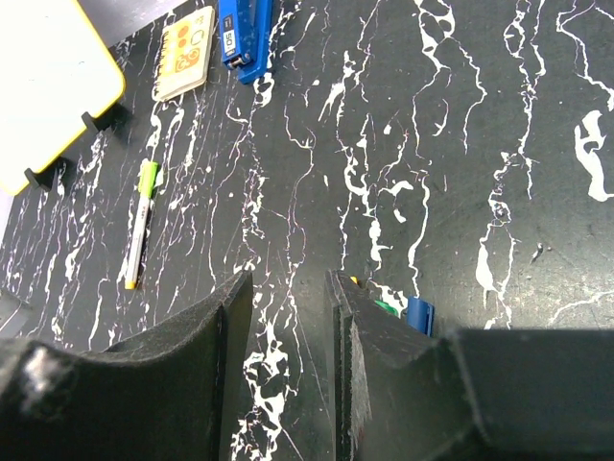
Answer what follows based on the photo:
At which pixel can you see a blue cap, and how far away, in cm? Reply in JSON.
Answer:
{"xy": [418, 315], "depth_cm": 22.3}

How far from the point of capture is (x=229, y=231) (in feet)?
1.119

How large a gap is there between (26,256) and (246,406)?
1.599 ft

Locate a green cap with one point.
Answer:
(385, 307)

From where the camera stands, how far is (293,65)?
13.73 inches

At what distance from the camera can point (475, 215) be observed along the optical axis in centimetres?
22.8

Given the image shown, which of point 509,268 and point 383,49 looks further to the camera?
point 383,49

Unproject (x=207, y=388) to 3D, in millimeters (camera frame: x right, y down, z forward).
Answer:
(-21, 33, 80)

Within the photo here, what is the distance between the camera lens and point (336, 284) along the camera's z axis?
0.122 m

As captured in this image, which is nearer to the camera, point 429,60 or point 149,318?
point 429,60

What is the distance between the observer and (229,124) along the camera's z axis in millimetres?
378

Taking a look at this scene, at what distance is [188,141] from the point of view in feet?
1.344

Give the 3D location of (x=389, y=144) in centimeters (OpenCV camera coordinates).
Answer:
(5.9, -6.5, 27.3)

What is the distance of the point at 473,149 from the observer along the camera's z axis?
0.782 feet

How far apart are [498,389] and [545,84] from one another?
0.253 m

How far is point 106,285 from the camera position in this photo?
1.411 ft

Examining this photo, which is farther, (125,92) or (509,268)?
(125,92)

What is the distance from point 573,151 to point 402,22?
0.536 ft

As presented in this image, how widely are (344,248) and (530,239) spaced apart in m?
0.116
